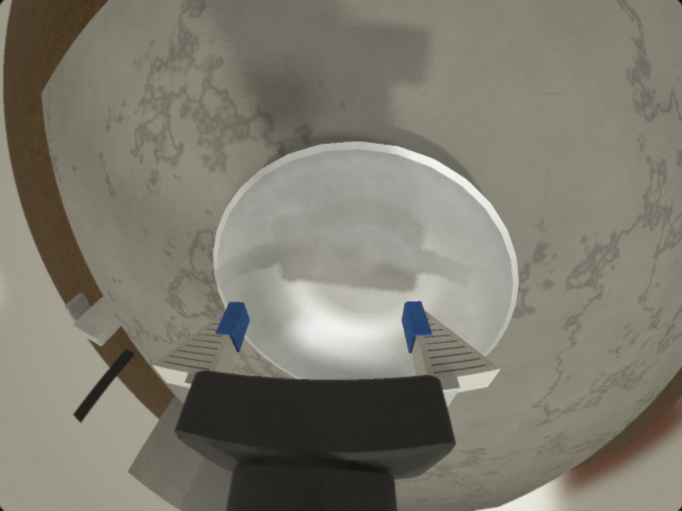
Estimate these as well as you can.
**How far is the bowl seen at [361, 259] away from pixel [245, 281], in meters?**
Somewhere around 0.076 m.

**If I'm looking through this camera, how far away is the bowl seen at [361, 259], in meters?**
Estimated at 0.162 m.

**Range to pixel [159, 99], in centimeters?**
Estimated at 13.5 cm.

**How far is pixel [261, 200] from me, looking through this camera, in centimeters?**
13.1 cm or so.

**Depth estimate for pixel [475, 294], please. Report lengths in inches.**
About 5.5 in.

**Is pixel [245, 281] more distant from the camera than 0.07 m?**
Yes

